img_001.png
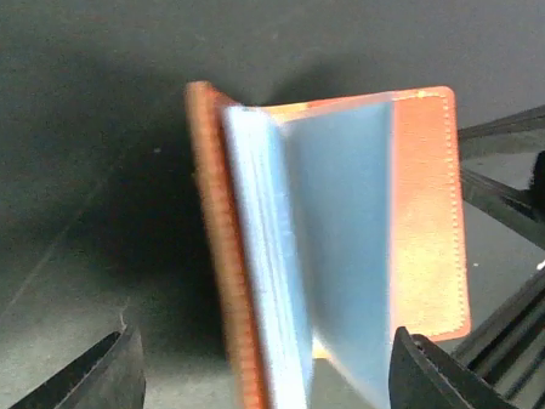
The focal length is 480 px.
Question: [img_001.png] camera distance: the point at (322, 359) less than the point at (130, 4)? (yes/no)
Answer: no

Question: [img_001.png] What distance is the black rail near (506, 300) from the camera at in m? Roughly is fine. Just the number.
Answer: 0.32

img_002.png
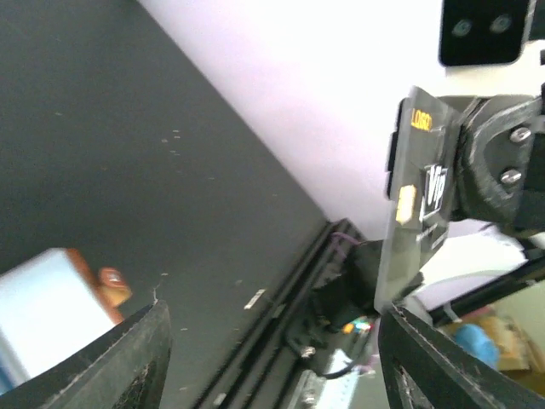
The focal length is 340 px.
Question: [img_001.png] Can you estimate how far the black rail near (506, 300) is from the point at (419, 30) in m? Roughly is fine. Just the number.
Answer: 0.18

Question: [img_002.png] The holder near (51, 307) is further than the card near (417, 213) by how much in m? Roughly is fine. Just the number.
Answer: 0.13

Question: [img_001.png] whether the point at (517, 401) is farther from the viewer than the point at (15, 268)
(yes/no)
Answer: yes

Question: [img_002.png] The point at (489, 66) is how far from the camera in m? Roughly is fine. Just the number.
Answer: 0.18

